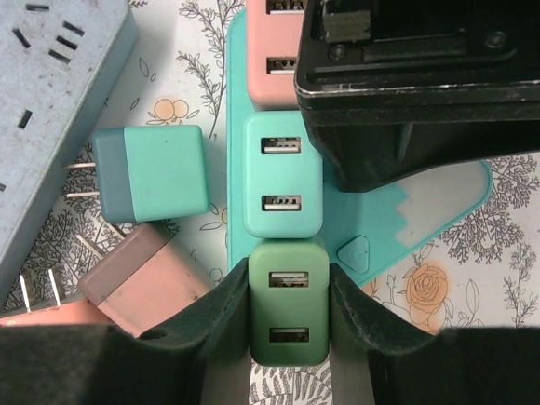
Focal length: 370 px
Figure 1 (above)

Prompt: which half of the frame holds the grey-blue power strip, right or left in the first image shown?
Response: left

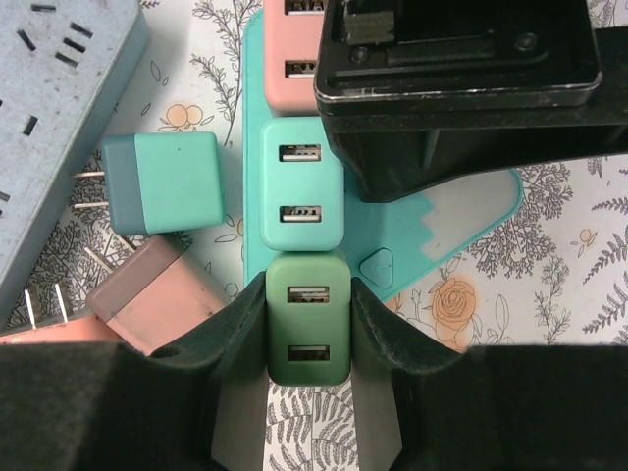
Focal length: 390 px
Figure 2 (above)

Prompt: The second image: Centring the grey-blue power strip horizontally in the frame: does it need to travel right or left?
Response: right

